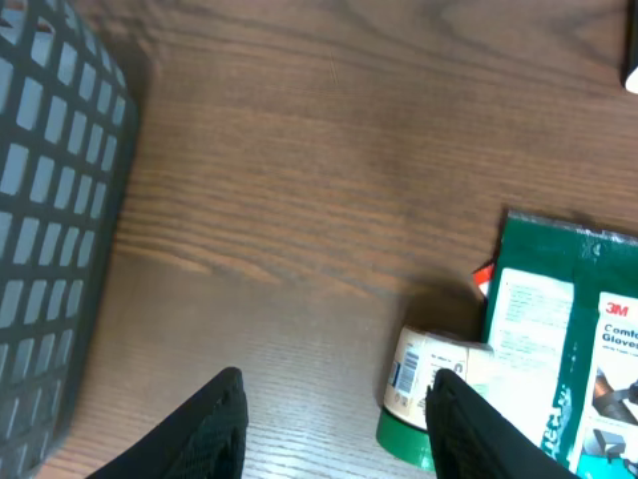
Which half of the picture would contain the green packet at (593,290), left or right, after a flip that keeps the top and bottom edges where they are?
left
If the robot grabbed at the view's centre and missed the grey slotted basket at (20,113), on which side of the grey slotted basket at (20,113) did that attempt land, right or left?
right
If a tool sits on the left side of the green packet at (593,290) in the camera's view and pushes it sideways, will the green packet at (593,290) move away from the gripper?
yes
